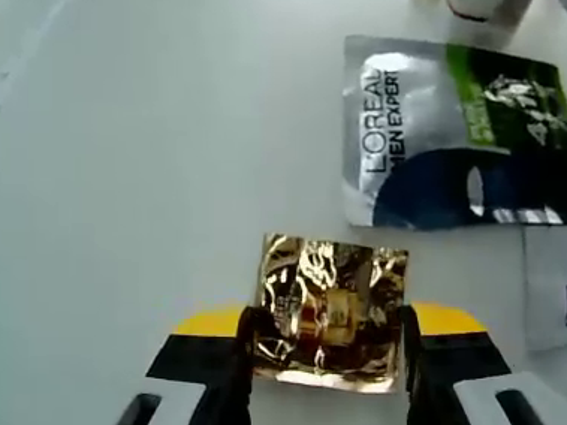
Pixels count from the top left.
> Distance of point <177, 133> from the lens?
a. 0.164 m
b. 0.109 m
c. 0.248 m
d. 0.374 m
a
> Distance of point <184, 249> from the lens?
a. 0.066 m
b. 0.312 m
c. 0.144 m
c
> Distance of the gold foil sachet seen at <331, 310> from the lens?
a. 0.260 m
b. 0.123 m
b
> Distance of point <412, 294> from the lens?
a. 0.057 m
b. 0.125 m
b
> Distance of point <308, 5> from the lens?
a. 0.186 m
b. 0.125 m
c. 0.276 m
a
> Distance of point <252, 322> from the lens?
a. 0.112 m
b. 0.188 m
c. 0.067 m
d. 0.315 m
a
